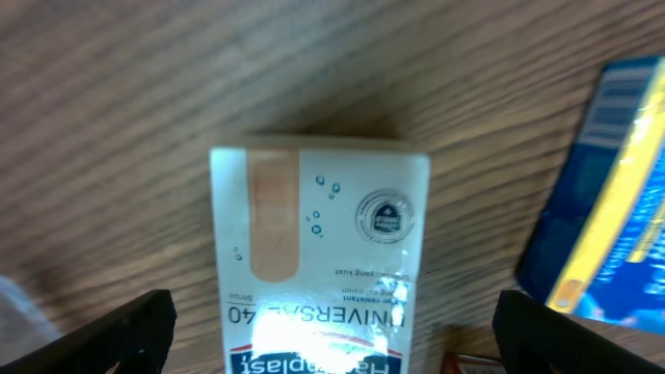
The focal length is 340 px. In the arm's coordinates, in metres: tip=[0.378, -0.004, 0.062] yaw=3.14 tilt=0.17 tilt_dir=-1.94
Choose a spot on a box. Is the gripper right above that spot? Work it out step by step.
Box: at (319, 201)
Going straight down, the gripper lands at: (323, 250)
Gap right in the image ≈ -0.001 m
Gap up in the image ≈ 0.020 m
Image right, in the arm's axes = (cos(yaw), sin(yaw)) = (cos(3.14), sin(3.14)) = (-1.000, 0.002)
Image up, in the arm's axes = (-sin(yaw), cos(yaw)) = (-0.002, -1.000)
Move = gap right × image right + gap up × image up = -0.001 × (-1.000, 0.002) + 0.020 × (-0.002, -1.000) = (0.001, -0.020) m
Target = tip + move = (0.378, -0.004) + (0.001, -0.020) = (0.379, -0.024) m
Distance to move = √(0.001² + (-0.020)²) = 0.02002 m
Lined up (within 0.02 m)? 0.02002 ≥ 0.02, so no
